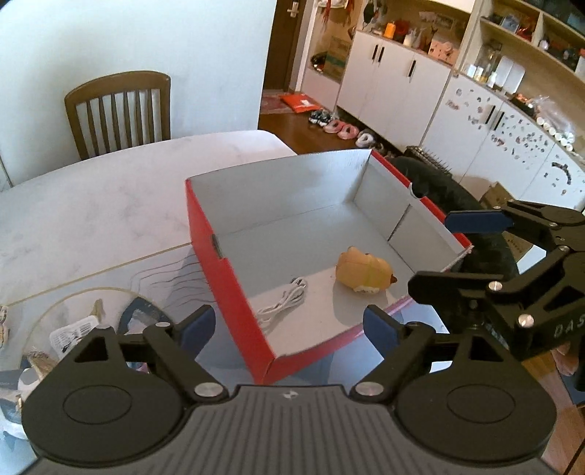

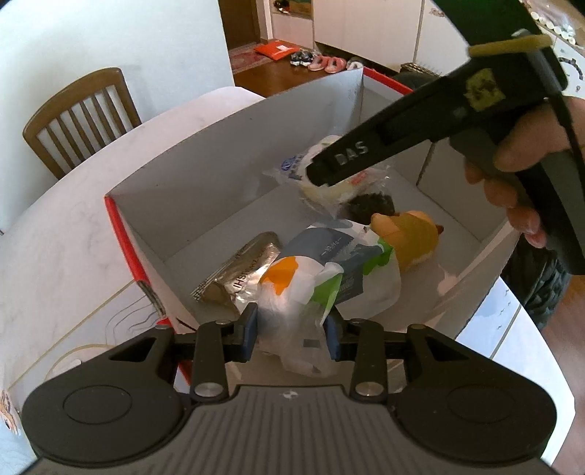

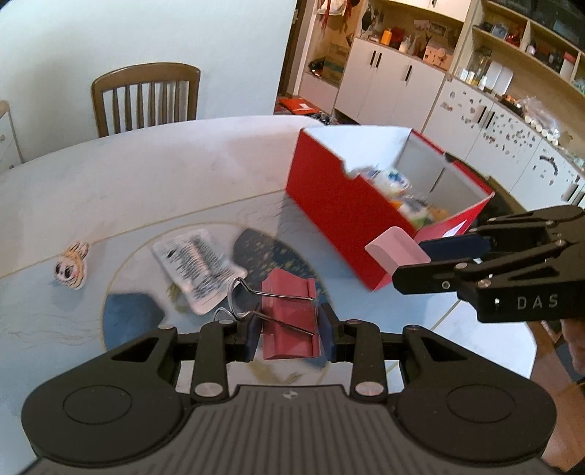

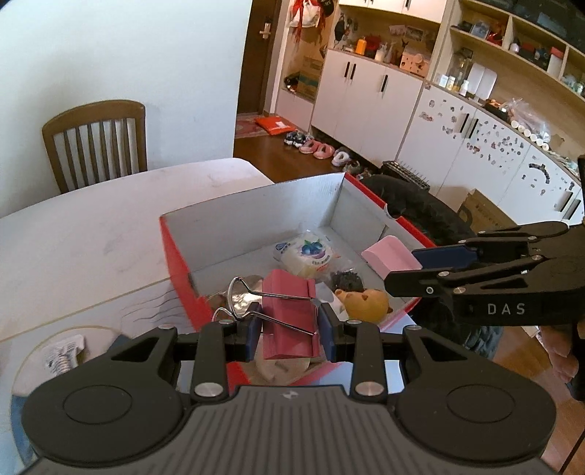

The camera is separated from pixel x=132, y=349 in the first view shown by 7.6 centimeters.
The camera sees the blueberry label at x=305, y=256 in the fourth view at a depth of 34.9 centimeters.
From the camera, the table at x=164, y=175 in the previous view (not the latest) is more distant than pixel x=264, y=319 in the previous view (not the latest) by 25.9 centimeters.
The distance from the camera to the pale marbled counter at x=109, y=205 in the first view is 36.5 centimeters.
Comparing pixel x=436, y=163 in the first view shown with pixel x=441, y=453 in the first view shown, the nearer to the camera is pixel x=441, y=453 in the first view shown.
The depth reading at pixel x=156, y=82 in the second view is 84.9 centimeters.
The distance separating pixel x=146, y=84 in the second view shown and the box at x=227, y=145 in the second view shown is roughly 96.1 centimeters.
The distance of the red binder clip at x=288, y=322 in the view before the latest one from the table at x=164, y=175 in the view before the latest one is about 35.2 centimeters.
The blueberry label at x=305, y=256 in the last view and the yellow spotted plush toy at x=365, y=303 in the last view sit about 9.8 centimeters from each other.
